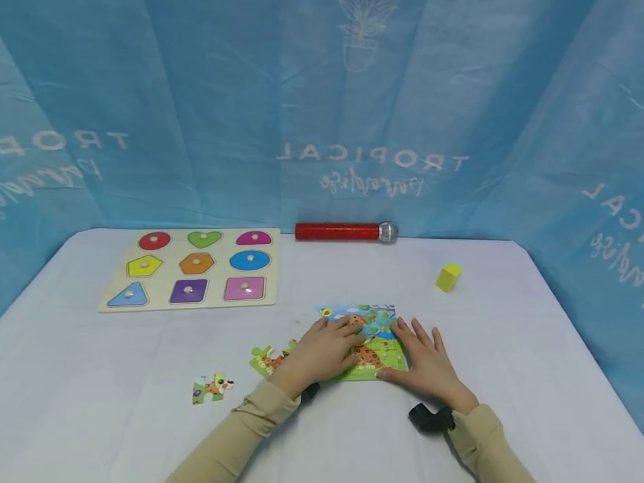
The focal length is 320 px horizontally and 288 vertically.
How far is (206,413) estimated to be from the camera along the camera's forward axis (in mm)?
476

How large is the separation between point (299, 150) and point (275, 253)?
0.783 ft

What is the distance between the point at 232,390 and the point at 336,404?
0.154 m

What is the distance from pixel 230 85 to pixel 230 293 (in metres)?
0.390

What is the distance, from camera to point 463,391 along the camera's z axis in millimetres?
442

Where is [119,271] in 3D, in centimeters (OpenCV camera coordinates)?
(-37.6, 6.2, 64.7)

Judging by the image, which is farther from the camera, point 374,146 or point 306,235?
point 306,235

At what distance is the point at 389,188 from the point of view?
0.677 metres

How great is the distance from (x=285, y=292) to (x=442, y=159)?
41.2 centimetres

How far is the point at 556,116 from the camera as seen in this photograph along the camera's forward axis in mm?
535

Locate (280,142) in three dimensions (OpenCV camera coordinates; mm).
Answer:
(-73, -200, 596)

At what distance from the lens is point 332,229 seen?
2.360 ft

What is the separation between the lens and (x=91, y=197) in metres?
0.681

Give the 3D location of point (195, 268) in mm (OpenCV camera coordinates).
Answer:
(-243, 57, 656)

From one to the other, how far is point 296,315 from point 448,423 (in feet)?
0.978

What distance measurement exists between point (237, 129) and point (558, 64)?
544 mm

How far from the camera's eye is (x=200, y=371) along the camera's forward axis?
0.512 metres

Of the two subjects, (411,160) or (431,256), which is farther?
(431,256)

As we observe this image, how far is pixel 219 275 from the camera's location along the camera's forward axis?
64.6 centimetres

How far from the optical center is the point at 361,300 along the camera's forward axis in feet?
2.020

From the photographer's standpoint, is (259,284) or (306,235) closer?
(259,284)
